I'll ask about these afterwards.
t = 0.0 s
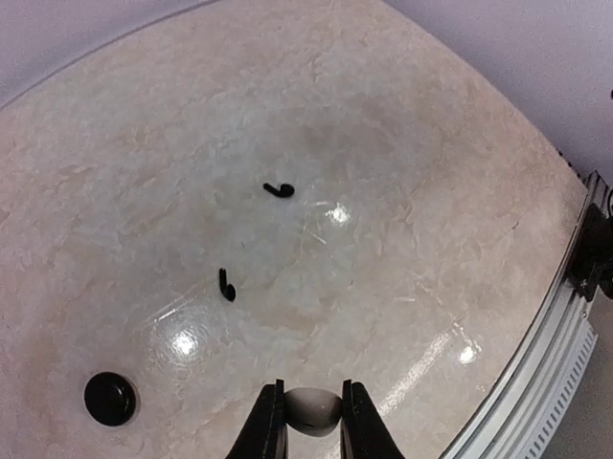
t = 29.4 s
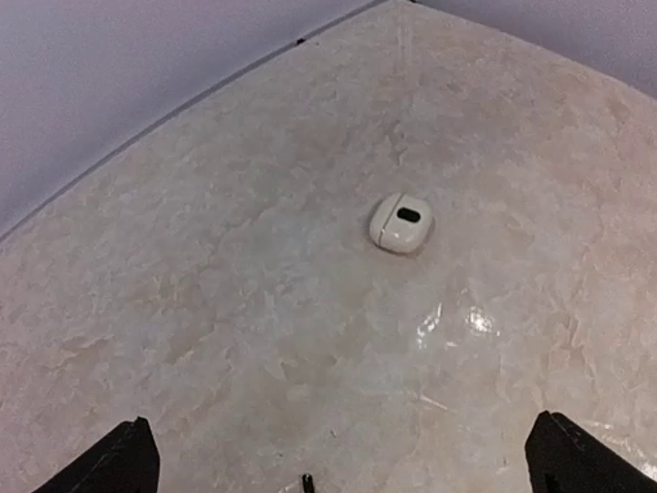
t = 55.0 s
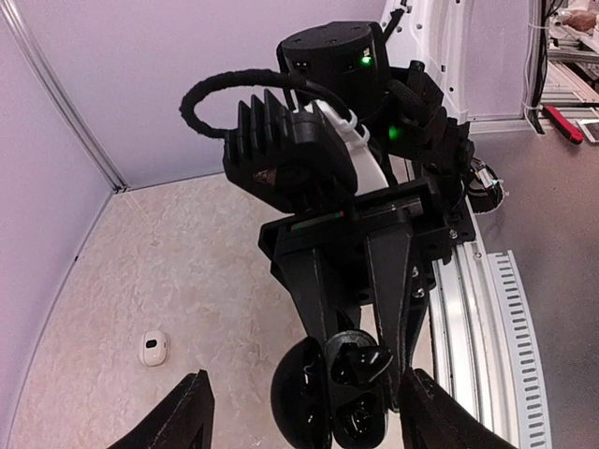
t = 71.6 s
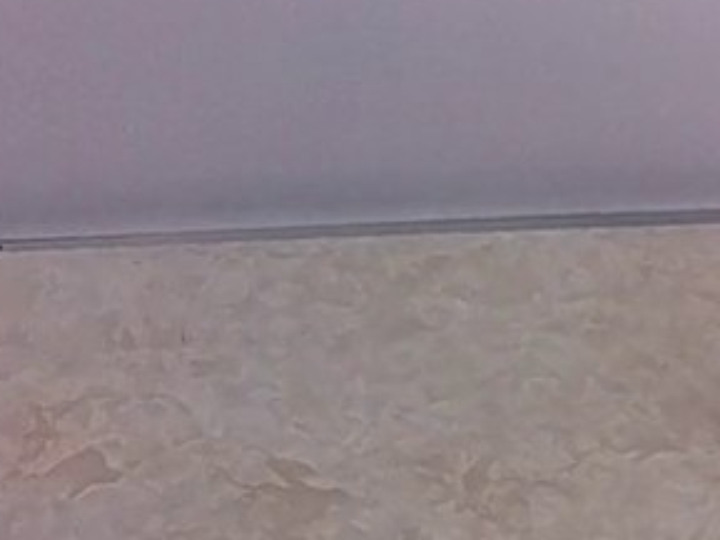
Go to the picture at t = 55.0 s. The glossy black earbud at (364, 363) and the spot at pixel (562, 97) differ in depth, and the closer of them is the glossy black earbud at (364, 363).
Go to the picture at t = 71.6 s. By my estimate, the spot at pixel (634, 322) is 0.56 m from the camera.
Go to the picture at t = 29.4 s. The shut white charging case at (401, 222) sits 0.36 m from the camera.
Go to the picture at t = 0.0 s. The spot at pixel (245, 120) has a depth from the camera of 0.39 m.
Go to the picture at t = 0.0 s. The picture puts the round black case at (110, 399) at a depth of 0.23 m.
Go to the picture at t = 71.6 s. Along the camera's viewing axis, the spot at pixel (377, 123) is 0.61 m out.
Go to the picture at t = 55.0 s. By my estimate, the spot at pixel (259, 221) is 0.55 m from the camera.
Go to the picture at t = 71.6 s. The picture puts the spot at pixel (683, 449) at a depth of 0.48 m.
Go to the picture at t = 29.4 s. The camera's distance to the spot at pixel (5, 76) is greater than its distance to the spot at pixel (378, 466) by 0.11 m.
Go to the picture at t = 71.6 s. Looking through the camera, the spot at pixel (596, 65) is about 0.60 m away.
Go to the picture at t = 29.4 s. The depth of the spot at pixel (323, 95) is 0.51 m.
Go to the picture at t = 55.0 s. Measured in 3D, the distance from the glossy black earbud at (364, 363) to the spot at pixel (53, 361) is 0.63 m.
